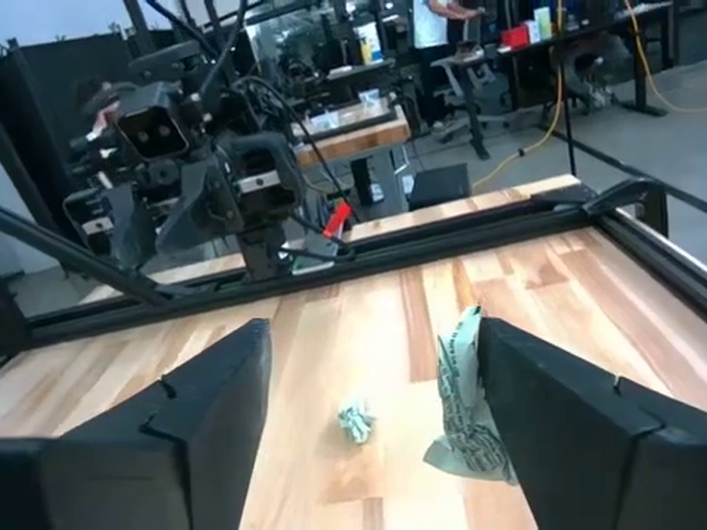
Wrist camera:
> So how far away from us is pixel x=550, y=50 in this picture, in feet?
12.1 ft
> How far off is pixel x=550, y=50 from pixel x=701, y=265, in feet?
12.9 ft
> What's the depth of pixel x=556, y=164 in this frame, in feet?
10.5 ft
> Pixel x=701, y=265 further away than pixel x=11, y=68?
no
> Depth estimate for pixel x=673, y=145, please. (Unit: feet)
9.7 ft
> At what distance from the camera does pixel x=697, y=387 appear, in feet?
0.9 ft
